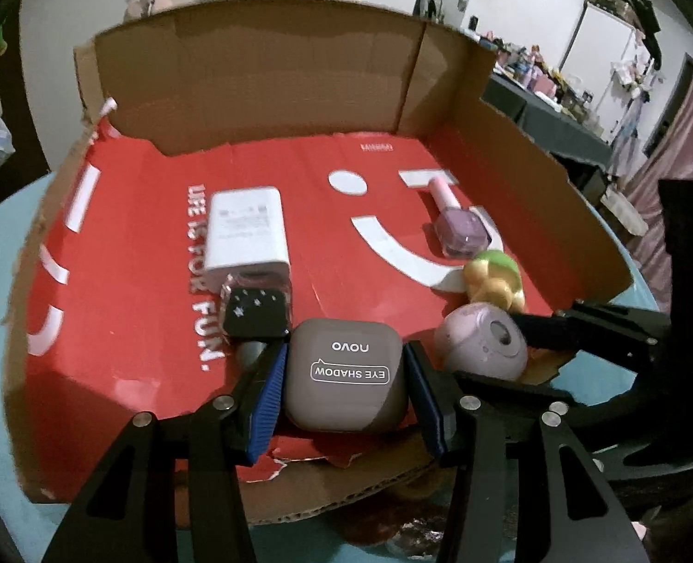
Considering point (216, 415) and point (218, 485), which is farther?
point (216, 415)

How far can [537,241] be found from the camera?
209 mm

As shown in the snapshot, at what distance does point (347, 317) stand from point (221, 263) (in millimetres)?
70

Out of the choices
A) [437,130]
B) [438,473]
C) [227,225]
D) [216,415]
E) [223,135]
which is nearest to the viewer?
[216,415]

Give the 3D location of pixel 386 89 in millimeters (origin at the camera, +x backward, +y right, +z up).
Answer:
(-229, 39, 185)

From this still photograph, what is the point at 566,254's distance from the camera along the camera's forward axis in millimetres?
190

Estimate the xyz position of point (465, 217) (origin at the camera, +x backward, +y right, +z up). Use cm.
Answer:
(-19.2, 8.7, 4.6)

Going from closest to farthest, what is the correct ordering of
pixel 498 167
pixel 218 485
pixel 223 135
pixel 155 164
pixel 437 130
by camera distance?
1. pixel 218 485
2. pixel 155 164
3. pixel 223 135
4. pixel 498 167
5. pixel 437 130

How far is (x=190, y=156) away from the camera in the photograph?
0.682ft

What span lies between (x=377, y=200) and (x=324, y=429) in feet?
0.554

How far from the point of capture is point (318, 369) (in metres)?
0.102

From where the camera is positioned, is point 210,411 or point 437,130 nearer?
point 210,411

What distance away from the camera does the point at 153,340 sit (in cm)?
11.8

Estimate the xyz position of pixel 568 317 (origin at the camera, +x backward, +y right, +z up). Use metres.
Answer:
(-0.120, 0.120, -0.020)

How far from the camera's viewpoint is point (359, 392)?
9.9cm

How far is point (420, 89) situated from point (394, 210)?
0.484 ft

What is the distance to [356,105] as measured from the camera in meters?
0.235

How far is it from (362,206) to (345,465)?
16.8 cm

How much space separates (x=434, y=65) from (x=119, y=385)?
0.346 metres

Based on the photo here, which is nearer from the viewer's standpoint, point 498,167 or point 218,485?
point 218,485

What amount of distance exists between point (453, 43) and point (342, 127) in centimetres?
14.9

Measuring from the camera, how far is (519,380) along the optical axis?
12.0cm

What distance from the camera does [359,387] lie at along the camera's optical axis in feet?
0.328
